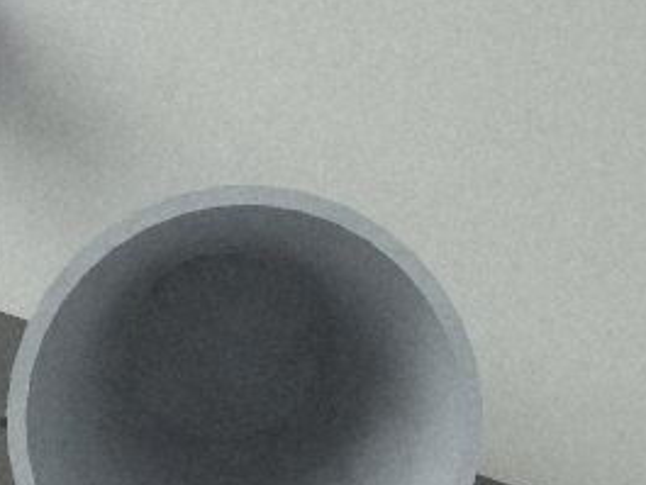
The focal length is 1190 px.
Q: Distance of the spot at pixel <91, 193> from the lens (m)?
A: 0.294 meters
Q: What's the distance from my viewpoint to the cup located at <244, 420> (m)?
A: 0.294 meters
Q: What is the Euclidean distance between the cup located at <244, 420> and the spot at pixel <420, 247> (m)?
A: 0.062 meters
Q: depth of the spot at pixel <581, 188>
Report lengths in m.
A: 0.308 meters
